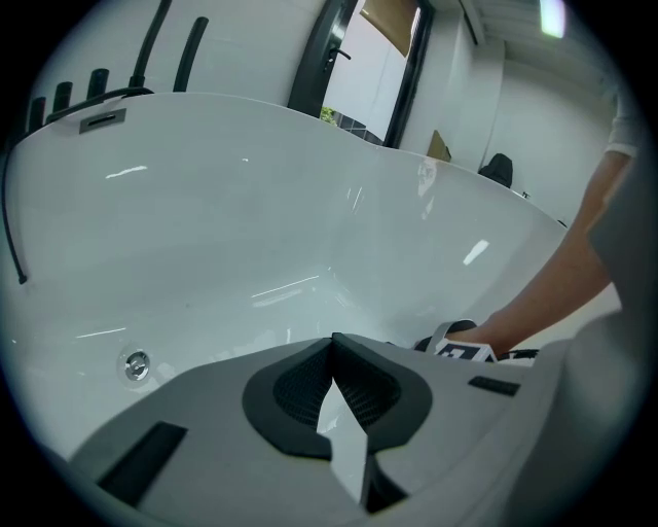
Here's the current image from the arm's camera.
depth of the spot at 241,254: 13 inches.
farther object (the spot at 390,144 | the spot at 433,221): The spot at 390,144.
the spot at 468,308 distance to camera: 11 inches.
